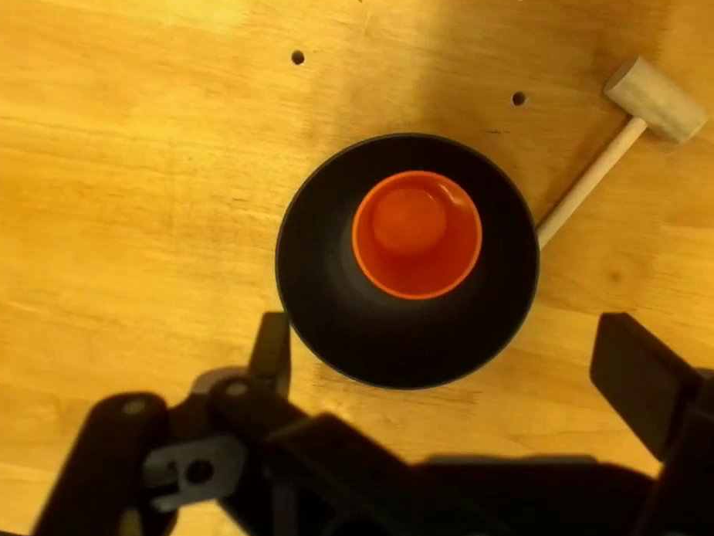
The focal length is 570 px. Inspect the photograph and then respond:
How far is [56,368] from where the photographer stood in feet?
1.547

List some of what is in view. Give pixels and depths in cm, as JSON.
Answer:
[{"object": "pale wooden mallet", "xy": [658, 99], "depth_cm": 37.6}, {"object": "orange cup", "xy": [410, 223], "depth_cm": 42.9}, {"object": "black bowl", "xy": [383, 340], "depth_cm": 43.1}]

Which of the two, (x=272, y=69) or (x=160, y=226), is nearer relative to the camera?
(x=272, y=69)

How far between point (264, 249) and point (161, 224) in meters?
0.083

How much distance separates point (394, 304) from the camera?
0.445m

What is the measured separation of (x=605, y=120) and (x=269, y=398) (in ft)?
1.241

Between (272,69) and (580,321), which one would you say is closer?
(272,69)

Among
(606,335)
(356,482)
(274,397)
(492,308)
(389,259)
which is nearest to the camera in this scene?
(356,482)

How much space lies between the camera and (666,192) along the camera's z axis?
1.373 feet

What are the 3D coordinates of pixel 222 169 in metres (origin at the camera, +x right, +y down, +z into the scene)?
(-0.102, -0.075, 0.428)

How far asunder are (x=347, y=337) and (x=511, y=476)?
325 mm

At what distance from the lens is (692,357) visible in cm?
44.7

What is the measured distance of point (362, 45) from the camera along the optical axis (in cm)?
40.4

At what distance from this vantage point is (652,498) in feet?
0.254

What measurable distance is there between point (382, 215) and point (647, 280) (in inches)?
8.09

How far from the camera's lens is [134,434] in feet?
0.320

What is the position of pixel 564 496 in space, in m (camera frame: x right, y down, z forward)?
(0.032, 0.035, 0.088)

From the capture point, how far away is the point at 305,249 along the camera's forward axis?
0.403 m
